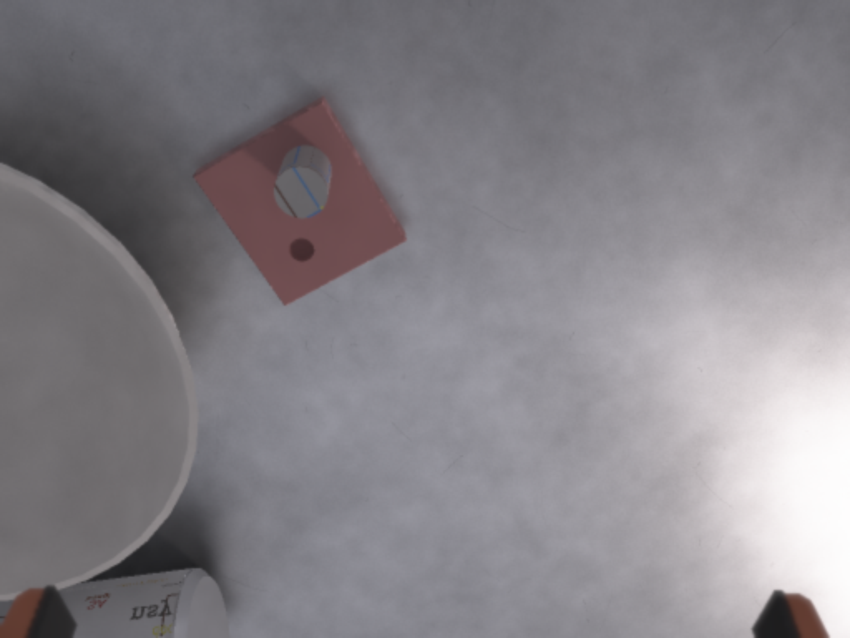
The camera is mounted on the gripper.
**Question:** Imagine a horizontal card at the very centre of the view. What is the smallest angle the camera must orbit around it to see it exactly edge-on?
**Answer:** Around 63 degrees

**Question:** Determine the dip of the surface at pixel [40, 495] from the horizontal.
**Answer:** Around 48 degrees

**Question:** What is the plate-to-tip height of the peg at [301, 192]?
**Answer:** Around 26 mm

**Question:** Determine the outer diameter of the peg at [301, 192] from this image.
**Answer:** Around 18 mm

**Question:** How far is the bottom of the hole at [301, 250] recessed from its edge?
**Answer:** Around 4 mm

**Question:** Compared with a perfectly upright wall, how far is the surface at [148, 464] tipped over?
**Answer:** Around 32 degrees

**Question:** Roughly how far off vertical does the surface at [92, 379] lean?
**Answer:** Around 79 degrees

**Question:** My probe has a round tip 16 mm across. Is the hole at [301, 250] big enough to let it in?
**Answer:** No

